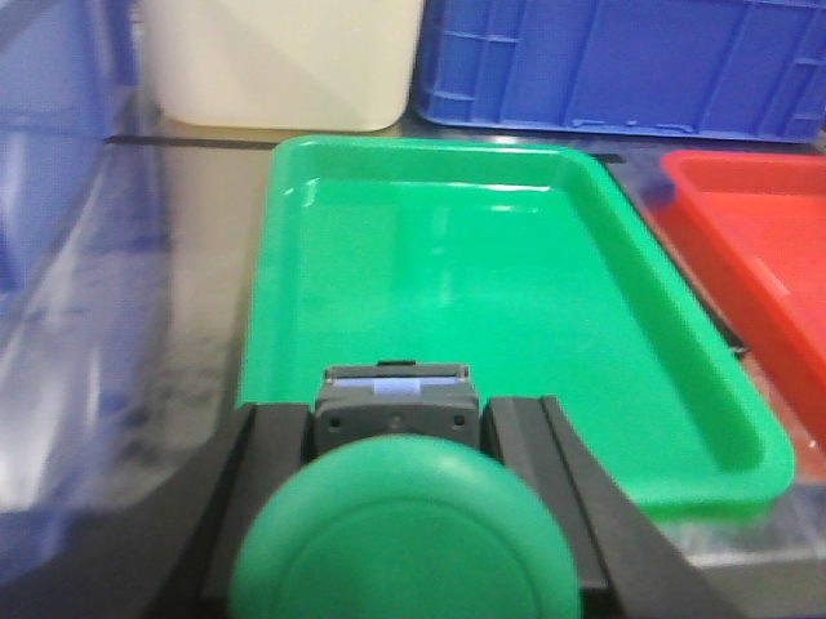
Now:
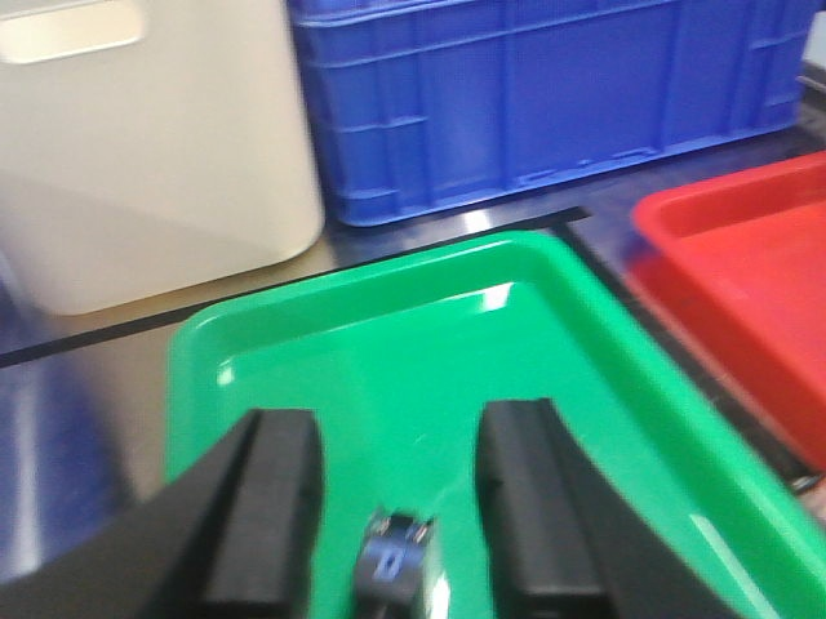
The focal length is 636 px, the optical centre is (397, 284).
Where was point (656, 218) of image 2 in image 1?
[682, 169]
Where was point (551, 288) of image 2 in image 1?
[582, 195]
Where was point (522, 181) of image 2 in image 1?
[576, 123]
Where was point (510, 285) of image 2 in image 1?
[546, 189]
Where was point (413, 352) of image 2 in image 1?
[461, 213]
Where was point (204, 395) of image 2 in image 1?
[295, 194]
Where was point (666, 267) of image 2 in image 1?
[677, 209]
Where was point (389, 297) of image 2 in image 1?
[450, 170]
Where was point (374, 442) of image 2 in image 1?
[420, 259]
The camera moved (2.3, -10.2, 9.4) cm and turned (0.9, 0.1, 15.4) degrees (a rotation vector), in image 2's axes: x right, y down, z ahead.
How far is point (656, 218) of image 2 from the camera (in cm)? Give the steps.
Same point in image 1: (682, 169)
Lens distortion: small
Without the rotation = (682, 169) rotated by (-0.9, -0.1, -15.4) degrees = (640, 108)
Shift in y = 108 - 218 = -110 px
Pixels from centre = 108 - 284 = -176 px
Depth = (focal length * move down - pixels from centre * move ahead) / shift = (636 * (-10.2) - (-176) * 9.4) / (-110) = (-6487.2 - (-1654.4)) / (-110) = -4832.8 / (-110) = 43.9 cm
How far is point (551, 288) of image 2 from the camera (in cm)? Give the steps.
Same point in image 1: (582, 195)
Lens distortion: small
Without the rotation = (582, 195) rotated by (-0.9, -0.1, -15.4) degrees = (551, 159)
Shift in y = 159 - 288 = -129 px
Pixels from centre = 159 - 284 = -125 px
Depth = (focal length * move down - pixels from centre * move ahead) / shift = (636 * (-10.2) - (-125) * 9.4) / (-129) = (-6487.2 - (-1175)) / (-129) = -5312.2 / (-129) = 41.2 cm
